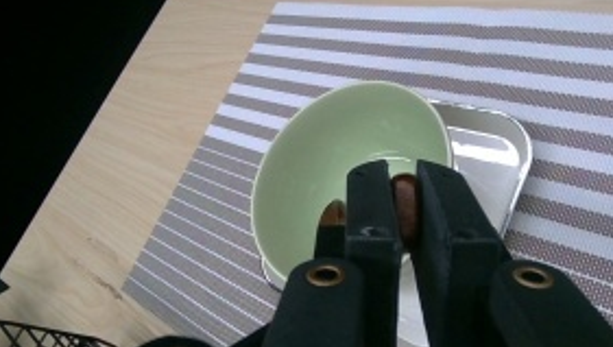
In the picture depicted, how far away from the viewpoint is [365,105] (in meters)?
0.277

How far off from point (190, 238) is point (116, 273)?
0.291ft

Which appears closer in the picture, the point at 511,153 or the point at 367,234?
the point at 367,234

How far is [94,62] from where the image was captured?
3.999 ft

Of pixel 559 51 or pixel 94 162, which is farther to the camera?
pixel 94 162

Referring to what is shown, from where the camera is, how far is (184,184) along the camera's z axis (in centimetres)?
43.3

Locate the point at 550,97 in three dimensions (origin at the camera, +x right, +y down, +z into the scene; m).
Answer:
(0.146, -0.046, 0.270)

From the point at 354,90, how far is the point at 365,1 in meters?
0.159

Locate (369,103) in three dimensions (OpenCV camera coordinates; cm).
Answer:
(3.7, -4.1, 27.5)

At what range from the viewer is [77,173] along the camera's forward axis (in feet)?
1.793

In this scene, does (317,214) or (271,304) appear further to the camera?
(271,304)

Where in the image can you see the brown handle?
[404,199]

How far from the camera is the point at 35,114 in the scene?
1127mm

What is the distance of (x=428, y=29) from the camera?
344mm

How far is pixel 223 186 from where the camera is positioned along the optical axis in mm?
403

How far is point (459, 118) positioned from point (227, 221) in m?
0.197

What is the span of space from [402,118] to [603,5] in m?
0.147

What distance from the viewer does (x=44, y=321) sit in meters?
0.468
